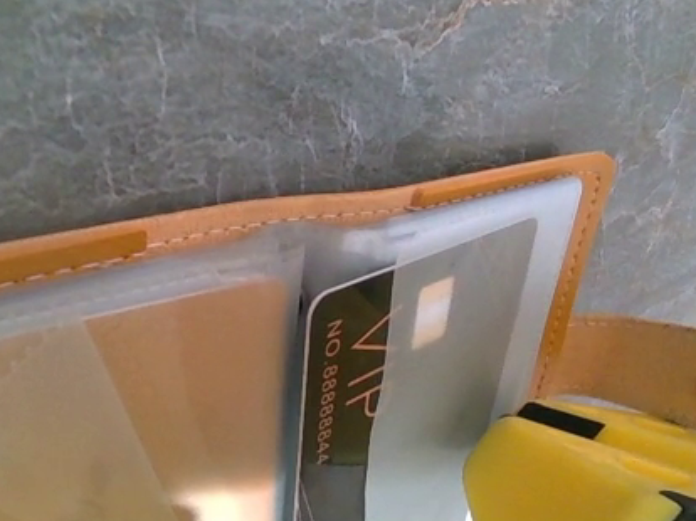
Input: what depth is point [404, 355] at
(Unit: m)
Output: 0.103 metres.
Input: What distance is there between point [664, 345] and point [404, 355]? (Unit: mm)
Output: 72 millimetres.
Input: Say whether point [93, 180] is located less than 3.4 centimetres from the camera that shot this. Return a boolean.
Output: False
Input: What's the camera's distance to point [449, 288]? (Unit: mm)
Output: 107 millimetres.
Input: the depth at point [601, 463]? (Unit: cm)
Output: 10.5 centimetres.
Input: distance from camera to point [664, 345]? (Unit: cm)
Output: 14.6 centimetres.
